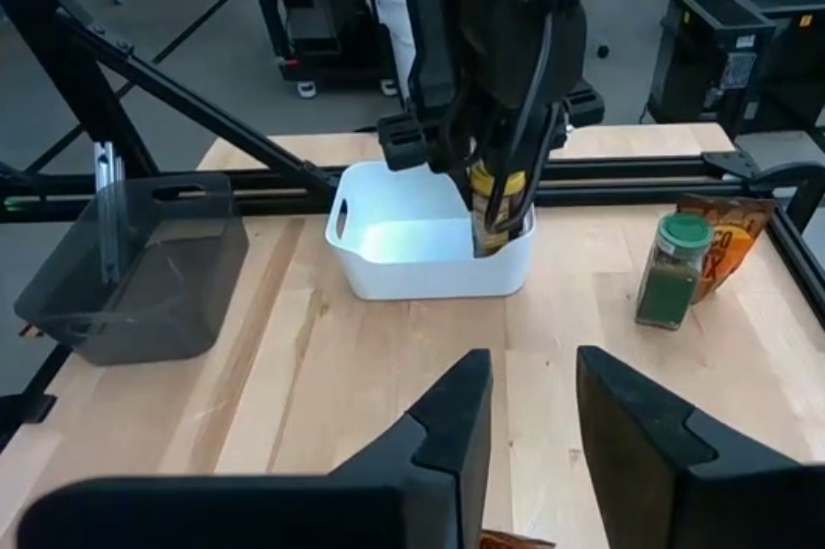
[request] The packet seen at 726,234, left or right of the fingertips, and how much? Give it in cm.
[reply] Just about 20 cm to the right.
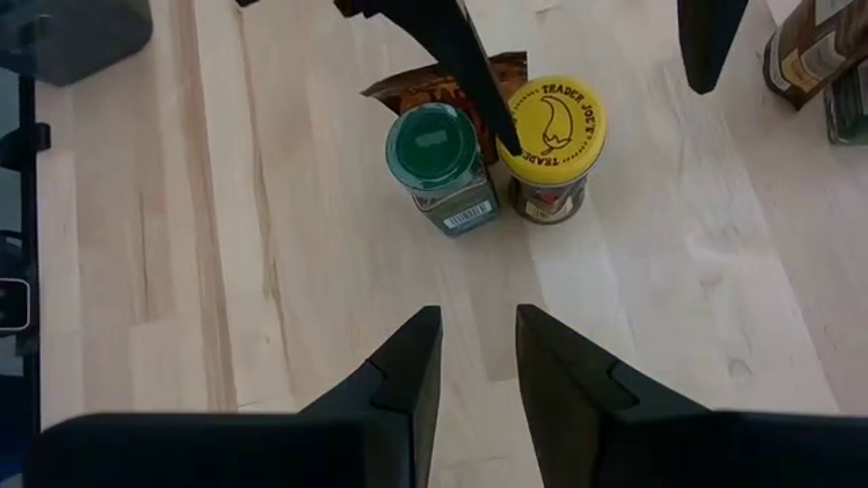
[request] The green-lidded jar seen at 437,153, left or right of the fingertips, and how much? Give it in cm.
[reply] Just about 1 cm to the left.
